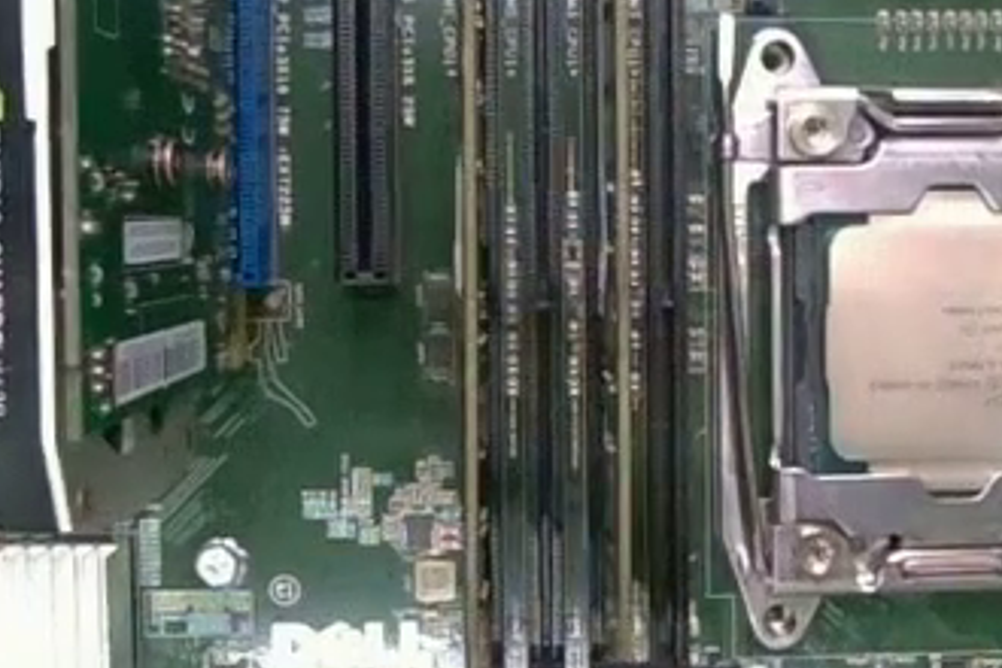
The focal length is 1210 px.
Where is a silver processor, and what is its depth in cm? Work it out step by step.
Location: (951, 347)
Endpoints: (957, 192), (957, 490)
Size in pixels = 490 - 192 = 298 px
Actual size ≈ 4.9 cm
Distance = focal length × actual size / size in pixels = 1210 × 4.9 / 298 = 19.9 cm
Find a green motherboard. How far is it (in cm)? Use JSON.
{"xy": [241, 59], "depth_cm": 18.8}
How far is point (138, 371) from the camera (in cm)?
14.4
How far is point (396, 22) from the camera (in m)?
0.198
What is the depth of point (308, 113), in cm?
19.8
